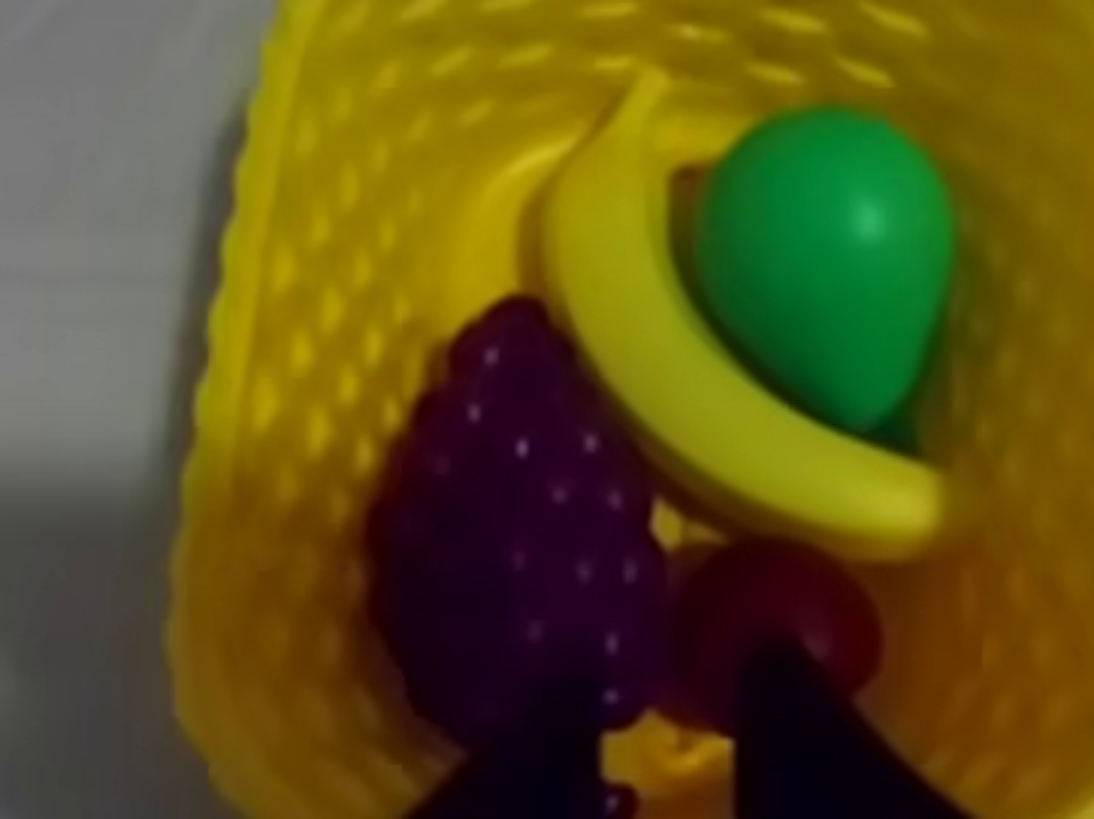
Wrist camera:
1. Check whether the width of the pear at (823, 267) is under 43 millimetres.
no
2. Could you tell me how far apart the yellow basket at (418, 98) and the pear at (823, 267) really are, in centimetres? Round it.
approximately 12 centimetres
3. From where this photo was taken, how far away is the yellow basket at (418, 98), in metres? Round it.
approximately 0.30 metres
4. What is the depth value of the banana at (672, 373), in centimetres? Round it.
approximately 29 centimetres
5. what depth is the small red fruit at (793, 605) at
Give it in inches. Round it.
approximately 11 inches
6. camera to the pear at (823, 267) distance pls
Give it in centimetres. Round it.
approximately 29 centimetres
